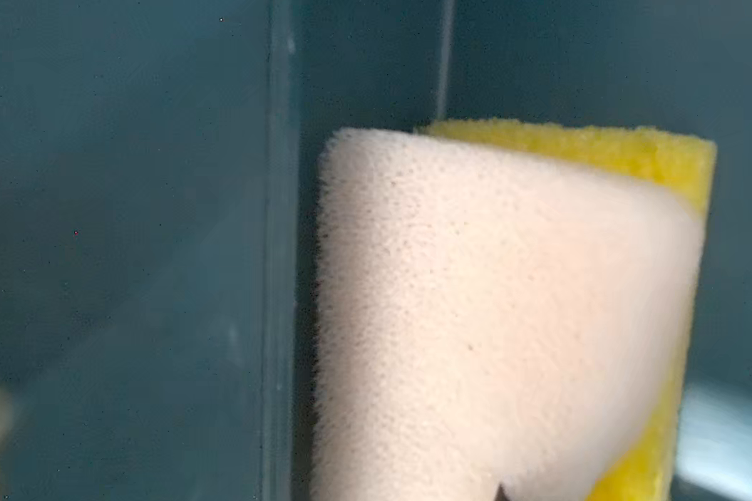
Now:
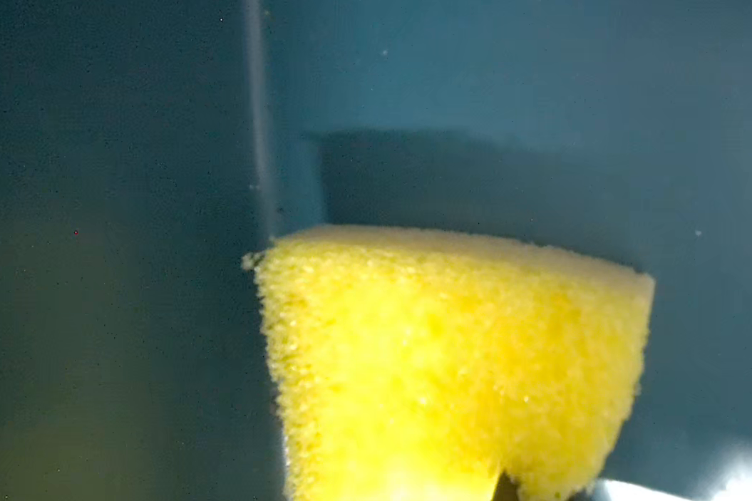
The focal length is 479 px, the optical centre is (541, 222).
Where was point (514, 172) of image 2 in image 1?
[651, 82]
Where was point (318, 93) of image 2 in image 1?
[496, 26]
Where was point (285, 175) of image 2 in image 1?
[461, 92]
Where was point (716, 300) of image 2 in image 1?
out of view
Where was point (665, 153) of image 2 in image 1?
out of view
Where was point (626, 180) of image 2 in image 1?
[747, 84]
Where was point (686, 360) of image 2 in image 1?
out of view
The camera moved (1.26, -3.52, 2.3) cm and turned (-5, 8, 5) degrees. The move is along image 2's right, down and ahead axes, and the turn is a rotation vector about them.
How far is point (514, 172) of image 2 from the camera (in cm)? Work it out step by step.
Same point in image 1: (651, 82)
Lens distortion: small, but non-square pixels can throw off triangulation
Depth by eye ≈ 9.5 cm
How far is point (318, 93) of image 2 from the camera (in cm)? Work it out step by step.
Same point in image 1: (496, 26)
Lens distortion: small, but non-square pixels can throw off triangulation
Depth by eye ≈ 10.5 cm
